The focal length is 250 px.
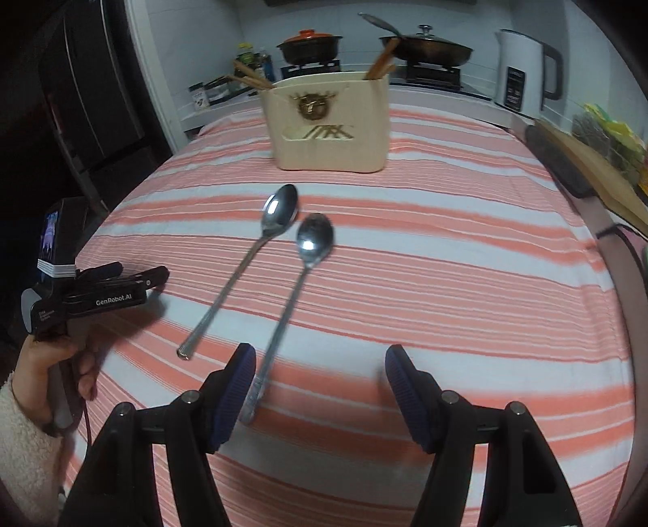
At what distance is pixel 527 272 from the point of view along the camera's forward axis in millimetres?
175

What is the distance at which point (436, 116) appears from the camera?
0.441 m

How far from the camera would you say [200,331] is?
0.189 metres

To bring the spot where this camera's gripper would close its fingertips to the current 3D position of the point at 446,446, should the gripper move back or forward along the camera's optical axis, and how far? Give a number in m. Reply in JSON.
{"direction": "back", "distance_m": 0.077}

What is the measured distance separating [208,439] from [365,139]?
316 millimetres

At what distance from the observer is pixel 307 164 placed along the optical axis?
0.319 meters

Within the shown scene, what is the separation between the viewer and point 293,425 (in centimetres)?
13.8

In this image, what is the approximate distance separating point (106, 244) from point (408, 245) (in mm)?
471

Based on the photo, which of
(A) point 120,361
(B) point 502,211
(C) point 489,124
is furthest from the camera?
(C) point 489,124

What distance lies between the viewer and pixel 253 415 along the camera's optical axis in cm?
14.4

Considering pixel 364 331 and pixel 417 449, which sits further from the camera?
pixel 364 331

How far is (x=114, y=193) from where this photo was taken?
1006 millimetres

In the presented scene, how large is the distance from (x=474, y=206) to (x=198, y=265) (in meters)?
0.313

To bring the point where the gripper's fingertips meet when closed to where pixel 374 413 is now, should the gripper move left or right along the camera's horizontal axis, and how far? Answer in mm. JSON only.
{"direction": "right", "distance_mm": 33}

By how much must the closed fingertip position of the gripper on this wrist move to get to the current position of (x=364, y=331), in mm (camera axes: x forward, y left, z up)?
(44, -31, 0)

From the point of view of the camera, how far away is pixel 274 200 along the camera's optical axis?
10.00 inches

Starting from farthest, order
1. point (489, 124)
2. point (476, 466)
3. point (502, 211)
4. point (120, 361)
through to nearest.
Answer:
point (489, 124) > point (502, 211) > point (120, 361) > point (476, 466)

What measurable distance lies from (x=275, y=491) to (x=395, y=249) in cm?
21.1

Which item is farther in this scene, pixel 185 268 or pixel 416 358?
pixel 185 268

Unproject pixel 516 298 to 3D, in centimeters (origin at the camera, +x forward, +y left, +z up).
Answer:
(16.3, -16.7, -1.6)

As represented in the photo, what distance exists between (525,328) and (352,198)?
22.1 cm

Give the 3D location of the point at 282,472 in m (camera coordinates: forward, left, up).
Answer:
(0.118, 0.023, -0.118)

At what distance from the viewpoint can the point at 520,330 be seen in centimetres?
14.7

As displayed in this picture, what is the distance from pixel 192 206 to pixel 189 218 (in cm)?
2.8

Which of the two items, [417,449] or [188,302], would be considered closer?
[417,449]

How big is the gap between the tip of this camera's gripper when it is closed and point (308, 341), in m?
0.046

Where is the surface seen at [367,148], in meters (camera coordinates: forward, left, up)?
(0.275, -0.059, 0.164)
